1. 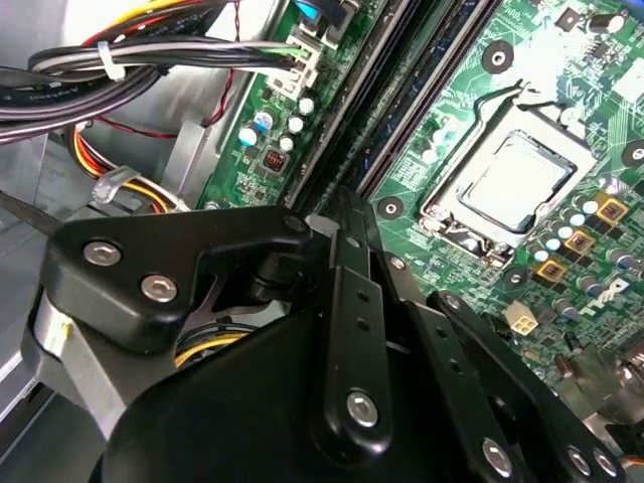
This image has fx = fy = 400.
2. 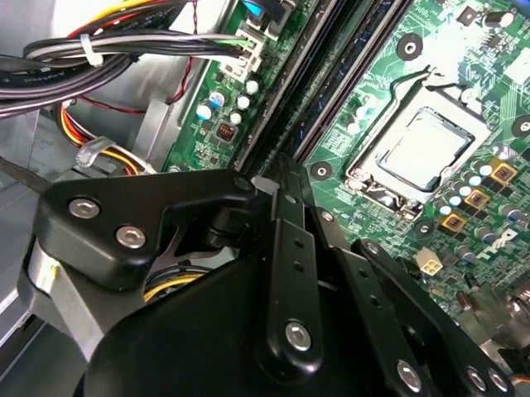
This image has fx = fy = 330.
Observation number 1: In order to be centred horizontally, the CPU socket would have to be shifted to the left.
